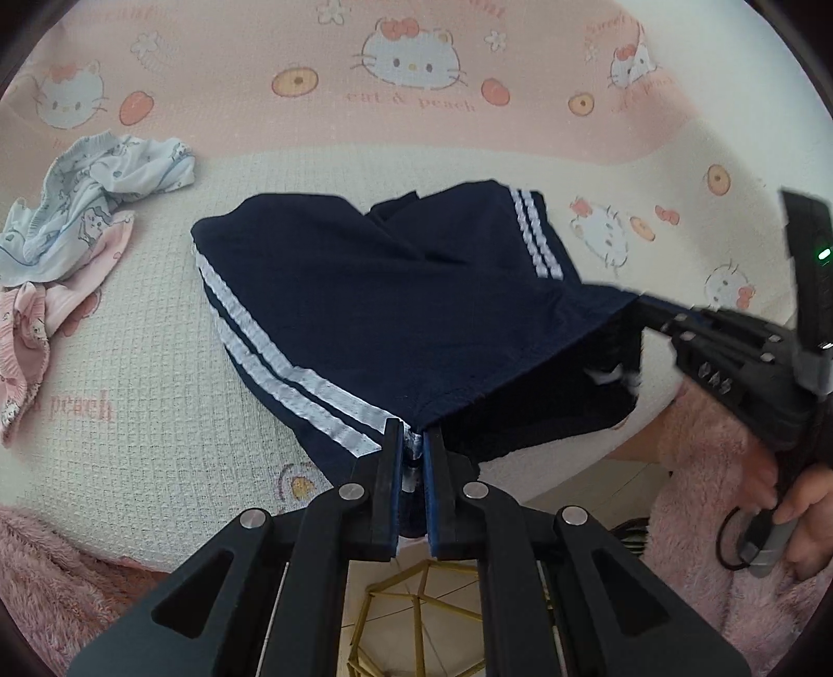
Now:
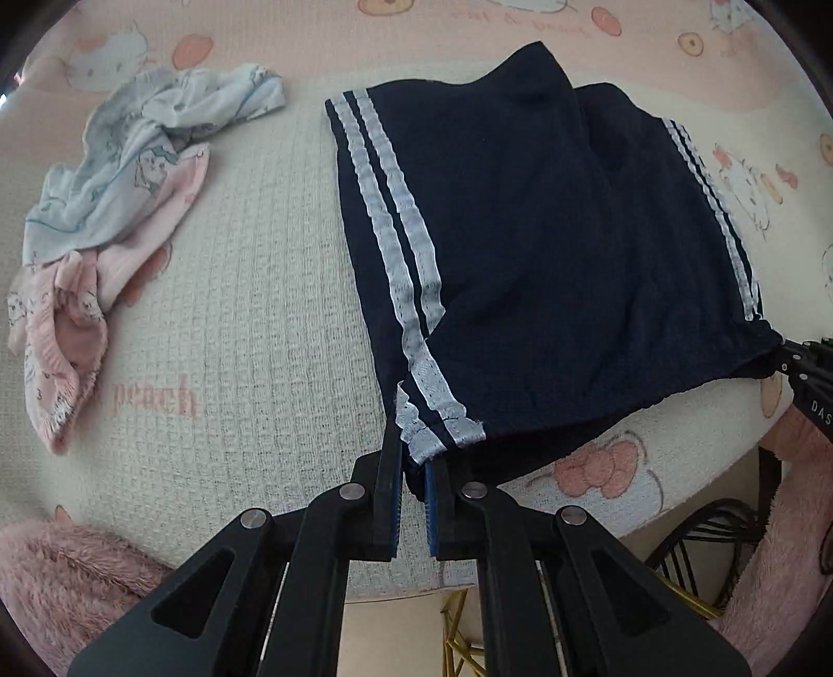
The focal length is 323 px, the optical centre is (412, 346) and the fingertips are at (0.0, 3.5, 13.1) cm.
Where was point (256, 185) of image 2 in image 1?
[164, 251]
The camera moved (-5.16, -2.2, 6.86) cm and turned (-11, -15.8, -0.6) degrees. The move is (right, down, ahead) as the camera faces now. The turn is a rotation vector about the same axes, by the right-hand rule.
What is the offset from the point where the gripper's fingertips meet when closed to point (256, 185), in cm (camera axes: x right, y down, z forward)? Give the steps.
Same point in image 1: (164, 251)
Lens distortion: too large to triangulate
Estimated depth ≈ 18.7 cm
Right of the camera ≈ -11.0 cm
Down from the camera ≈ -11.3 cm
From the fingertips = (right, down, depth) - fingertips = (-11.0, -11.3, 18.7) - (0.0, 3.5, 13.1) = (-11.0, -14.8, 5.6) cm
Would closing now pinch that exact spot? no
